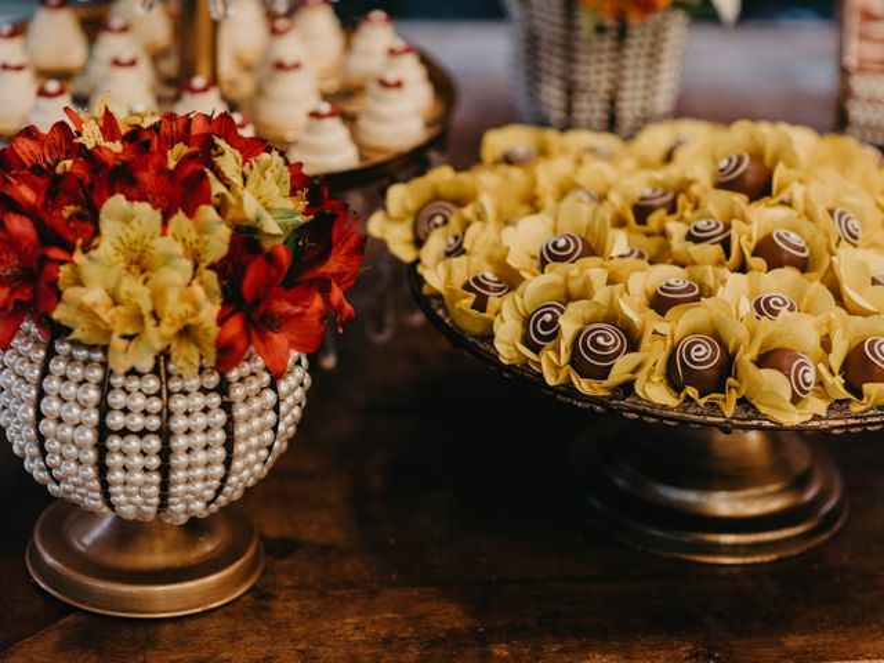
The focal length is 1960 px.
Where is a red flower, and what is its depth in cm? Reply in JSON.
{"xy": [265, 310], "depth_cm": 81.1}
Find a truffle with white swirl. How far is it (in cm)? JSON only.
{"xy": [598, 350], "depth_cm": 86.4}
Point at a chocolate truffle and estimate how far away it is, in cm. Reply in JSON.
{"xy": [699, 365], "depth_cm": 85.6}
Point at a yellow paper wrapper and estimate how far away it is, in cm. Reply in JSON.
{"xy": [594, 315], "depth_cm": 88.7}
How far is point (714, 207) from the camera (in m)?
0.97
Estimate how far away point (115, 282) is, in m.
0.79
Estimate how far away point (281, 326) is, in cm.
81.8
